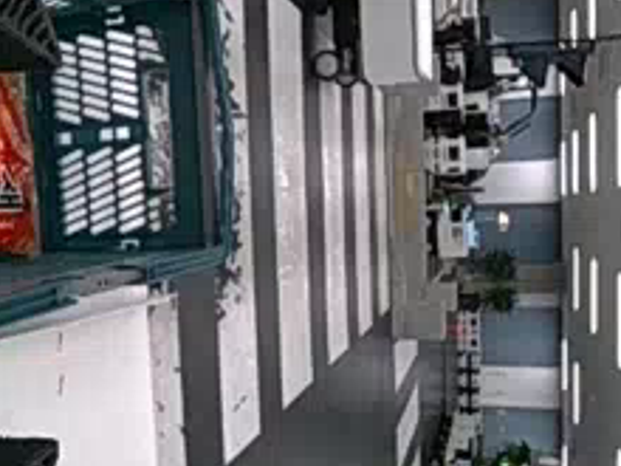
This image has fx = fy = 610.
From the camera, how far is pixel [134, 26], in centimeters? 45.8 centimeters
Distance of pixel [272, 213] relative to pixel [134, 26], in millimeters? 2707 millimeters
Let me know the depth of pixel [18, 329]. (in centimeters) 45.0 centimeters
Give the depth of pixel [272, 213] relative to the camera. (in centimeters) 316.4 centimeters
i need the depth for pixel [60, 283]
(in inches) 10.9 inches
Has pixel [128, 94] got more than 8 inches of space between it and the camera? yes
